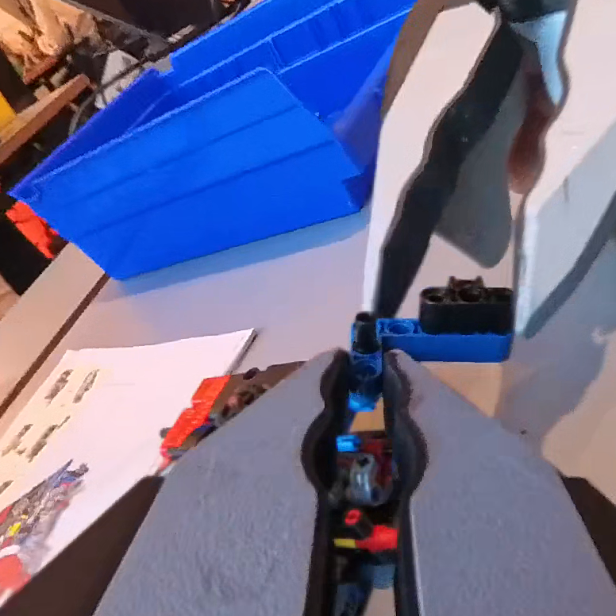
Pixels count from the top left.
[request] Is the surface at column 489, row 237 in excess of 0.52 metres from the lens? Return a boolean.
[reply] False
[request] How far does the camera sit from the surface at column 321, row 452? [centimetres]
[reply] 10.2
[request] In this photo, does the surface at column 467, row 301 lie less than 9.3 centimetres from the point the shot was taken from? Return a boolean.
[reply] False
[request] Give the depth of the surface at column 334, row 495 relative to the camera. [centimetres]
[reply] 20.0
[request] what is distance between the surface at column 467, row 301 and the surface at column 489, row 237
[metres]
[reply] 0.068
